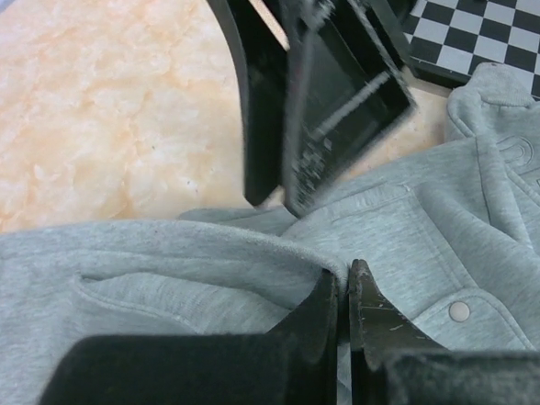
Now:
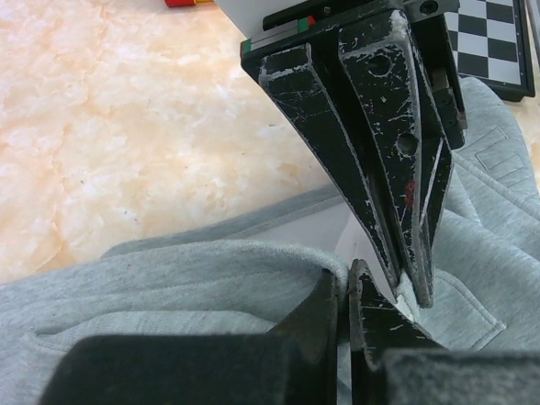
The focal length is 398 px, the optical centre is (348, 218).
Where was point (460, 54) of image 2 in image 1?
[536, 77]
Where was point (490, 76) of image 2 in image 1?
out of view
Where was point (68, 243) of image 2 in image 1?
[133, 203]
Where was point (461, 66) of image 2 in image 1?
[535, 89]
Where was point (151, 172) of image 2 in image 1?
[217, 147]
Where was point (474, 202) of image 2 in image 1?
[529, 228]
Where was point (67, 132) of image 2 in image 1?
[146, 99]
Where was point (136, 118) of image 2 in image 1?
[210, 94]
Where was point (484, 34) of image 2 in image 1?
out of view
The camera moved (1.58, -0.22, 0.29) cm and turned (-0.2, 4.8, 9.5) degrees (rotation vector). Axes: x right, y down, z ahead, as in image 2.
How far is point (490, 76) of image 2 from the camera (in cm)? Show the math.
Same point in image 1: out of view, so can't triangulate
Estimated depth: about 43.9 cm
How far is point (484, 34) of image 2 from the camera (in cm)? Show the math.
Same point in image 1: out of view, so can't triangulate
Estimated depth: about 47.3 cm
